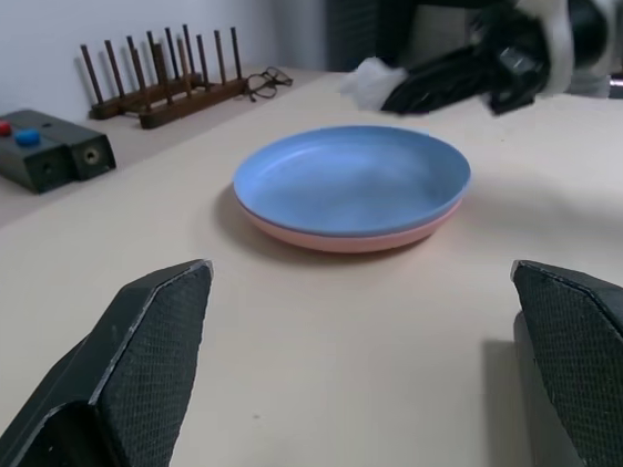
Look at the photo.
the point at <441, 213> depth value (meters) = 0.30
the point at <172, 28> depth value (meters) = 0.71
the point at <547, 338> depth value (meters) = 0.09
the point at <191, 242> depth value (meters) = 0.33
the point at <213, 198> depth value (meters) = 0.39
